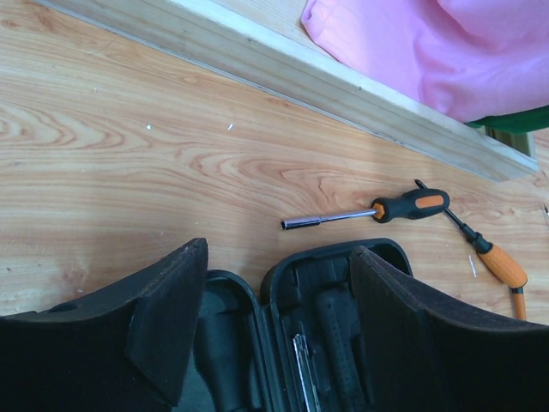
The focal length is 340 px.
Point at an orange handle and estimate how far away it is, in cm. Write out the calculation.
Pixel: (500, 263)
Edge pixels: (495, 276), (511, 258)
Size in the image = √((511 − 495)² + (276 − 258)²) = 24 px
True size ≈ 2.7 cm
Depth = focal length × true size / size in the image = 340 × 2.7 / 24 = 38.3 cm
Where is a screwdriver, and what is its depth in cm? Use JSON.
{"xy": [418, 203], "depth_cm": 32.6}
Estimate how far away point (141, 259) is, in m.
0.22
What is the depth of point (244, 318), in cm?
22.0
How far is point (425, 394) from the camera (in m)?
0.07
